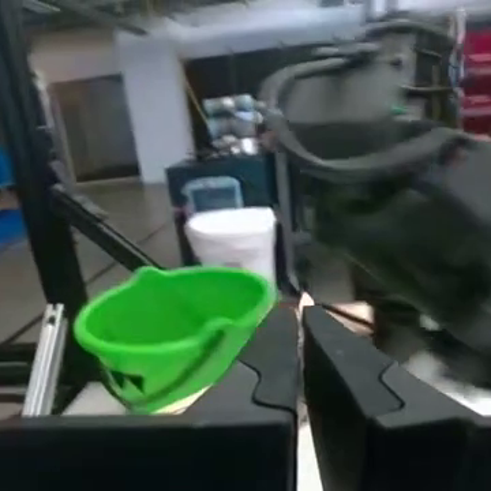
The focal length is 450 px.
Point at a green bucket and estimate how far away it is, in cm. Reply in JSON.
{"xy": [167, 328], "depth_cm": 44.3}
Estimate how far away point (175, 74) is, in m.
4.360
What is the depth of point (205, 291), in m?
0.448
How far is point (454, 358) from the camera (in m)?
0.218
